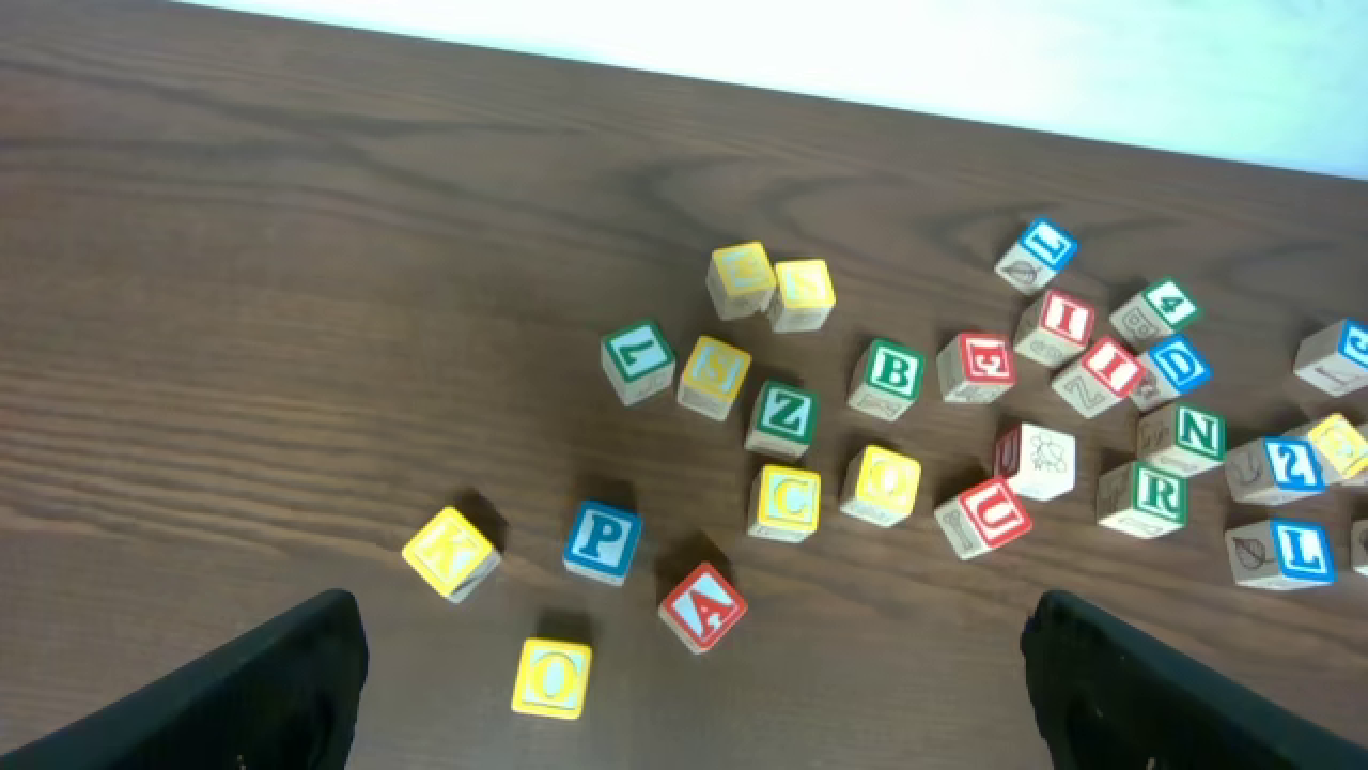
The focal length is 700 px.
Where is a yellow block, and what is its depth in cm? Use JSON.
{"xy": [552, 666], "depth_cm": 30.1}
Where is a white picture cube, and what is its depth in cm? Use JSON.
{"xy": [1279, 552], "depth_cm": 35.7}
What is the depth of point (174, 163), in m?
0.418
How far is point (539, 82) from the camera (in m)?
0.473
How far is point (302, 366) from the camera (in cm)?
37.4
